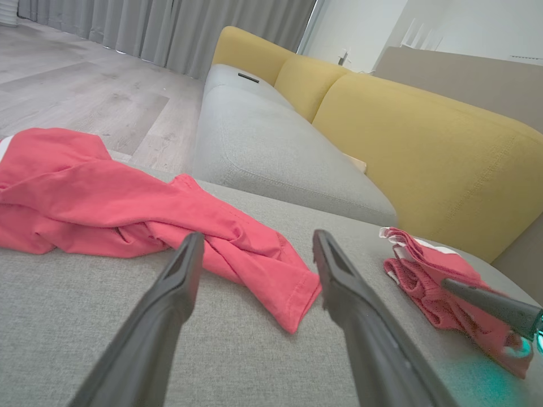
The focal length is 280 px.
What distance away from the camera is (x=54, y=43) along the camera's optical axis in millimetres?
2266

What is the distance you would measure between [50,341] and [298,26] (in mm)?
3861

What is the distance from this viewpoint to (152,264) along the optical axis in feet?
0.767

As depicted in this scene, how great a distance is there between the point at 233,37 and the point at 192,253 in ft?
9.486

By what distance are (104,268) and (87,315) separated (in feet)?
0.141

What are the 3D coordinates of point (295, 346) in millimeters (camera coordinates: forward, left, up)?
(221, -20, -117)

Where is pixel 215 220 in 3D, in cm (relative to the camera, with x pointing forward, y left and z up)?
(28.3, 5.8, -1.7)

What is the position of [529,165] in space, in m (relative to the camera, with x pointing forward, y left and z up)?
(0.693, -0.635, 0.094)

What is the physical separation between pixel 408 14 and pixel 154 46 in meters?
2.653

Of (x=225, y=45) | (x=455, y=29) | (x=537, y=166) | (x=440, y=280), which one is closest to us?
(x=440, y=280)

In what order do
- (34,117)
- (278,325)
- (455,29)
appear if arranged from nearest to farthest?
(278,325), (34,117), (455,29)

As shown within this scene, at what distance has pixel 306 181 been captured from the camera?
0.702 metres

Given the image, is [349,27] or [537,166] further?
[349,27]

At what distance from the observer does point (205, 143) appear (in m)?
0.855

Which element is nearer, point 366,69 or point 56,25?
point 366,69

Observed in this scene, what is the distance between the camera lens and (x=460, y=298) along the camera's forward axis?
0.292 meters

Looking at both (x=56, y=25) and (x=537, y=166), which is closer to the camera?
(x=537, y=166)

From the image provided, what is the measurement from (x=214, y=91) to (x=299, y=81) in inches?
35.95

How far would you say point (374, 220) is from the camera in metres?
0.781

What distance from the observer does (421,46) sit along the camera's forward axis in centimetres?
174.8

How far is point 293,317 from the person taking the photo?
0.236 meters

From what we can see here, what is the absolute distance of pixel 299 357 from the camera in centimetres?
21.5

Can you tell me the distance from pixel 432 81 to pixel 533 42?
423 millimetres
